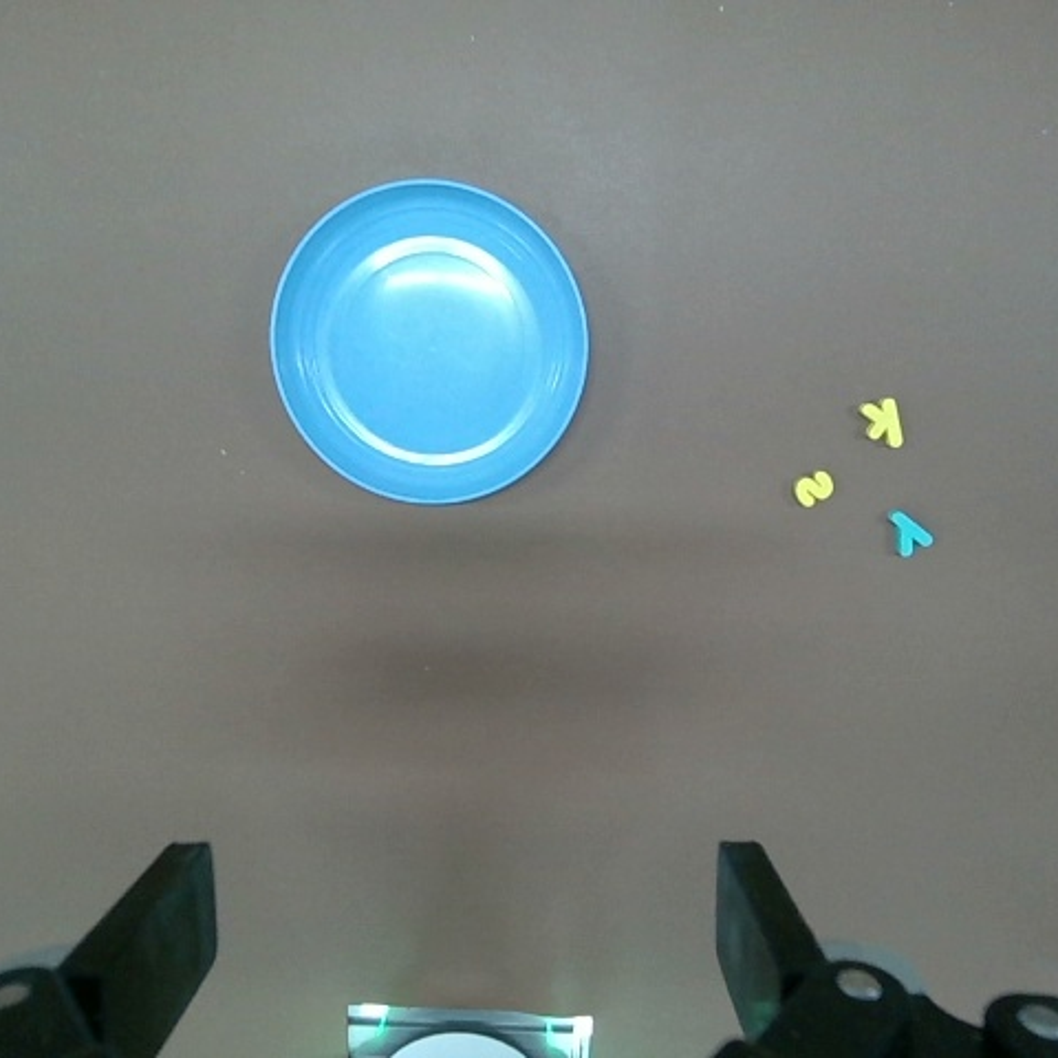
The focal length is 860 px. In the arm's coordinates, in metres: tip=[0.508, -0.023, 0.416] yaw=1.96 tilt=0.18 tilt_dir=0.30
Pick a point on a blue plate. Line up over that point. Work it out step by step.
Blue plate: pixel (430, 344)
Spot straight below the gripper: (515, 471)
Gap right in the picture ≈ -0.054 m
Gap up in the picture ≈ 0.079 m
Picture right, in the arm's axes = (cos(yaw), sin(yaw)) = (cos(1.96), sin(1.96)) = (-0.379, 0.925)
Picture up, in the arm's axes = (-sin(yaw), cos(yaw)) = (-0.925, -0.379)
Move = gap right · picture right + gap up · picture up = -0.054 · (-0.379, 0.925) + 0.079 · (-0.925, -0.379) = (-0.053, -0.080) m
Goal = tip + move = (0.508, -0.023) + (-0.053, -0.080) = (0.455, -0.103) m
Length of the move = √((-0.053)² + (-0.080)²) = 0.096 m
Lined up already (within 0.02 m)? 0.096 ≥ 0.02, so no
